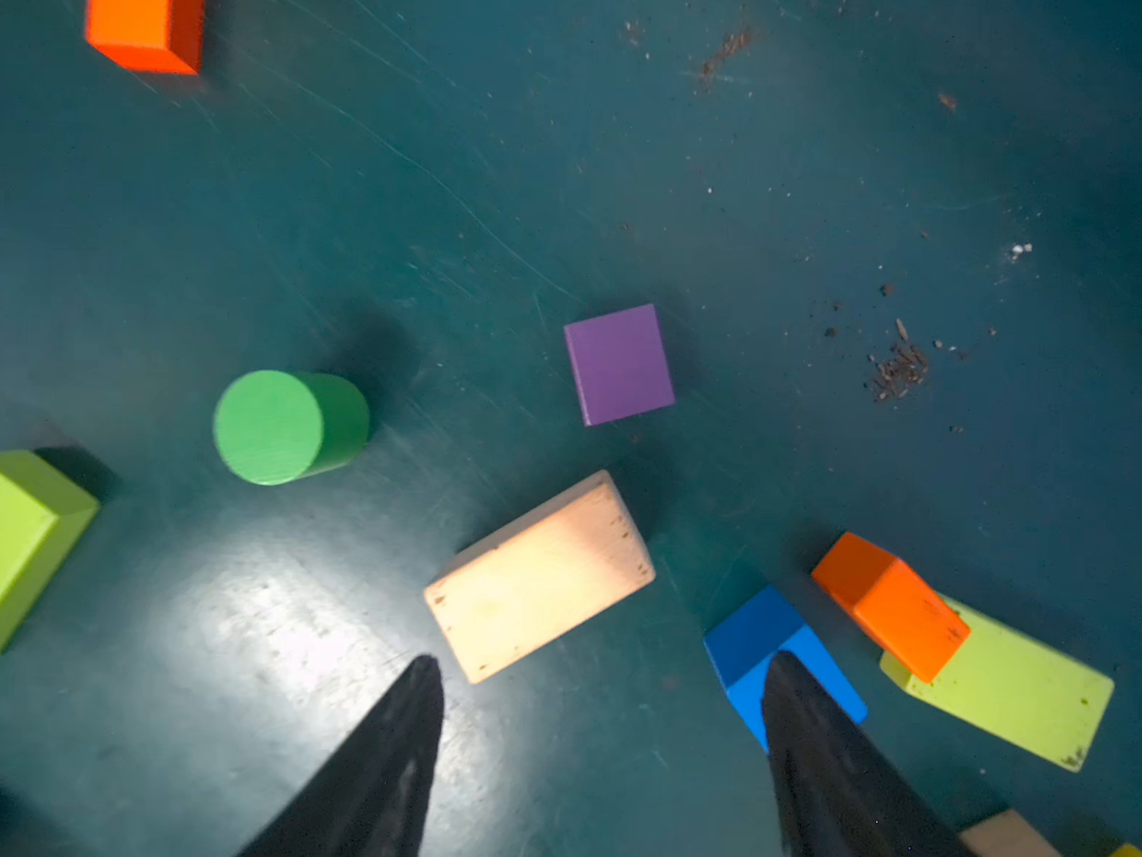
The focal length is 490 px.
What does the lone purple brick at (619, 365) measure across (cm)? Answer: Looks like 2.8 cm.
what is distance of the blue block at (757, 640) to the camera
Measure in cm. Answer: Approximately 14.9 cm.
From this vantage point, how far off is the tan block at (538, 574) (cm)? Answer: About 13.5 cm.
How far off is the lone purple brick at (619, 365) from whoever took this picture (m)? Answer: The depth is 0.150 m.
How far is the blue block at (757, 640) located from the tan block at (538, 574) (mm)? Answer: It's about 70 mm.
